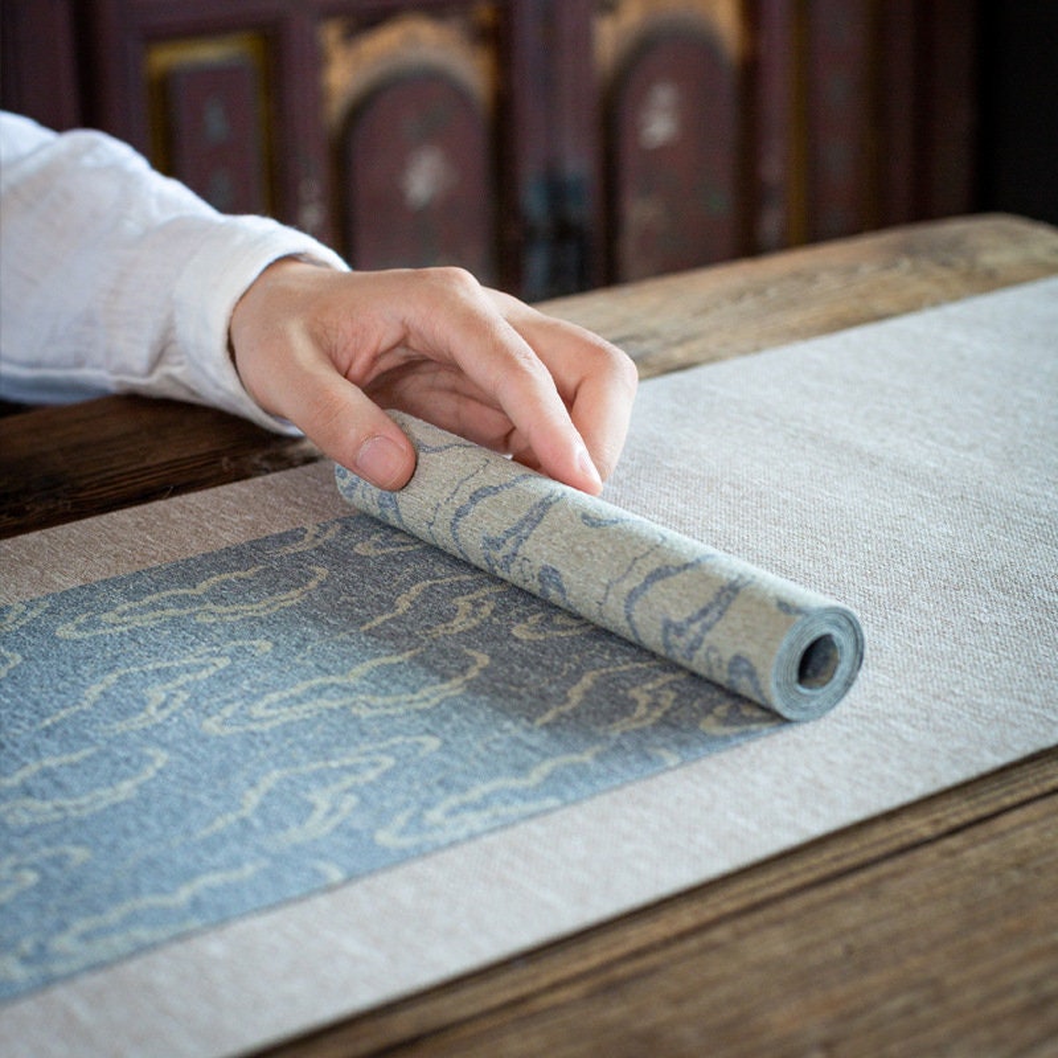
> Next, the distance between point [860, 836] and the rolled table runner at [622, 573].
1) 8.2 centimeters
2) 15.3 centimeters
2) 15.3 centimeters
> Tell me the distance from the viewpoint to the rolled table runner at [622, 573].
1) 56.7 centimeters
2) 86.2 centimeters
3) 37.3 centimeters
2) 86.2 centimeters
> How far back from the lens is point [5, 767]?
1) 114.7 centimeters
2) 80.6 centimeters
2) 80.6 centimeters
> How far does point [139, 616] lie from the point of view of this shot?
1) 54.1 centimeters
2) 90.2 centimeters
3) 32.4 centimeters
2) 90.2 centimeters
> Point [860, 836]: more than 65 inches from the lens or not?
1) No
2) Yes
1) No
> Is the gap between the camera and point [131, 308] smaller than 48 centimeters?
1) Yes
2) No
2) No
